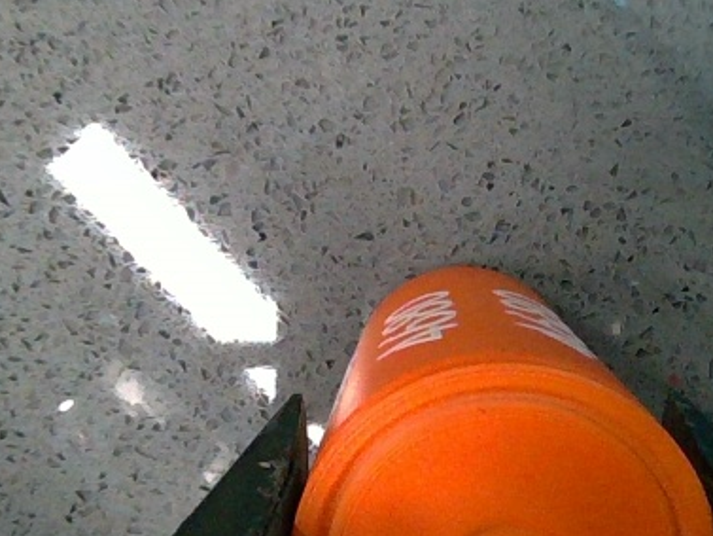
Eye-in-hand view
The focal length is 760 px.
The spot at [23, 440] — depth?
Answer:
~0.166 meters
I'm wondering how far the spot at [23, 440] is from the spot at [609, 264].
Answer:
~0.130 meters
How far is the spot at [609, 264] from me, looking through this camera?
Answer:
~0.155 meters
What's the depth to the spot at [243, 264]?
Answer:
~0.160 meters
How far from the camera would you say the spot at [261, 334] is?
Answer:
~0.161 meters
What's the depth to the spot at [271, 410]?
Answer:
~0.162 meters
